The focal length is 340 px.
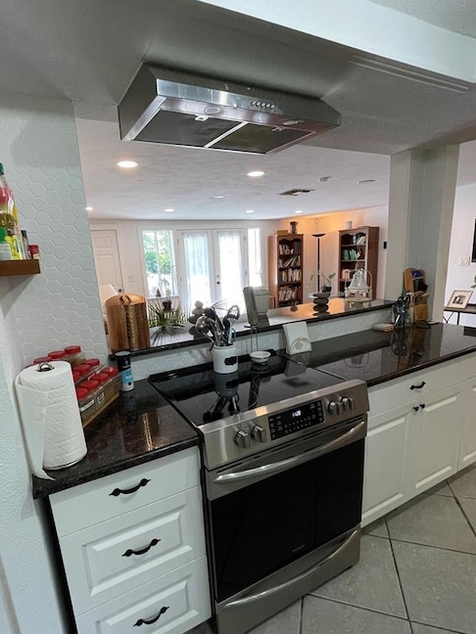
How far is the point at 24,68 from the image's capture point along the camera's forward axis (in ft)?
3.53

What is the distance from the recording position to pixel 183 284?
7.29 meters

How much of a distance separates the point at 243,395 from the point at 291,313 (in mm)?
1053

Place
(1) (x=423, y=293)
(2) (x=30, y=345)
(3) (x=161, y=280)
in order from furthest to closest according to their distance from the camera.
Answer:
(3) (x=161, y=280), (1) (x=423, y=293), (2) (x=30, y=345)

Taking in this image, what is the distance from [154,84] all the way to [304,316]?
1.49 m

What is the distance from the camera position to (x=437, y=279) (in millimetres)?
2565

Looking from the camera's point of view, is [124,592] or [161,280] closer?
[124,592]

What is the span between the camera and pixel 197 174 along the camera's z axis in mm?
3205

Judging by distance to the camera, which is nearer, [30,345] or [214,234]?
[30,345]

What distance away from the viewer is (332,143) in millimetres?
2207

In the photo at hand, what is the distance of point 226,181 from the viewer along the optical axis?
358 cm

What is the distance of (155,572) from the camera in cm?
106

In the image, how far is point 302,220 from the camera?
8.13 m

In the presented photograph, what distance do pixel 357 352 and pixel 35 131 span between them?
5.87 ft

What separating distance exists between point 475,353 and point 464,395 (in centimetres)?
24

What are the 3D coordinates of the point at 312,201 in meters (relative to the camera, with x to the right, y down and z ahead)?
(1.12, -1.75, 5.42)

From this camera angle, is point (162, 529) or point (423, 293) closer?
point (162, 529)

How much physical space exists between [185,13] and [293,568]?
1866 mm

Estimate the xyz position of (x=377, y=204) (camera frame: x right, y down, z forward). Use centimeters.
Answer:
(252, -203, 657)

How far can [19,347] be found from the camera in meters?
1.20

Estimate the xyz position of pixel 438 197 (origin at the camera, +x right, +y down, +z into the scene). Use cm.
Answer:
(137, -82, 251)

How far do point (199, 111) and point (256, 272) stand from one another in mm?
7037

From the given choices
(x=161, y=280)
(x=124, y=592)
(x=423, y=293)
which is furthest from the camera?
(x=161, y=280)
